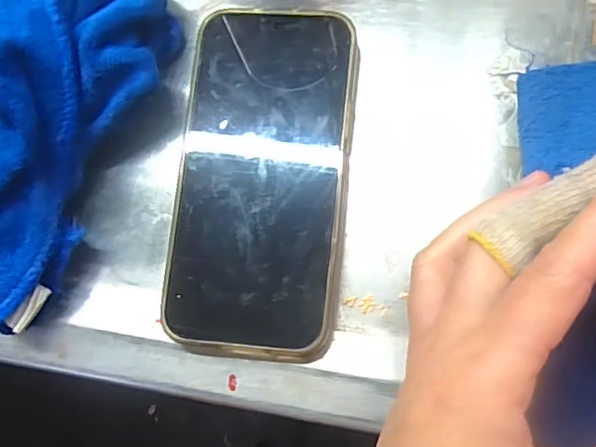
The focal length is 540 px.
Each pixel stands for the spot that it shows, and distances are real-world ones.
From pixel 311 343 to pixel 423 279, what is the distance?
6.6 centimetres

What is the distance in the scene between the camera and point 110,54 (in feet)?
0.831

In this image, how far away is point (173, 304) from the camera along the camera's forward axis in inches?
9.83

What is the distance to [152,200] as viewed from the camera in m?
0.277

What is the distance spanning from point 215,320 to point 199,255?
0.031 metres

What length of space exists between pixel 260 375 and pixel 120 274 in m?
0.090

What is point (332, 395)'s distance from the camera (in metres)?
0.231

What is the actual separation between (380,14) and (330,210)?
0.319 feet

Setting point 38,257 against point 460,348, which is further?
point 38,257

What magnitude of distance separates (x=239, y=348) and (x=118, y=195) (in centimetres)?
9.9

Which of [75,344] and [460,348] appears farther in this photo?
[75,344]

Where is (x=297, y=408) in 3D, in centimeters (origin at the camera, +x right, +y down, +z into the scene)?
(0.0, 8.4, 23.4)

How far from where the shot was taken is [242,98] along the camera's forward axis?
0.264 meters

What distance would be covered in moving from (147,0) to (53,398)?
917 mm

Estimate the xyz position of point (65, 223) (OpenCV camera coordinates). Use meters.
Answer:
(-0.108, 0.003, 0.268)

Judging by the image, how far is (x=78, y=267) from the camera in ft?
0.890

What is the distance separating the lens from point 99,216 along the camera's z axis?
10.98 inches

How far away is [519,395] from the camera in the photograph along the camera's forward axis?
5.47 inches

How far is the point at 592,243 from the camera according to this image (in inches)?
5.81

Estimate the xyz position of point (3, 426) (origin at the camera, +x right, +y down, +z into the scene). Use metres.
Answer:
(-0.528, 0.374, 0.989)
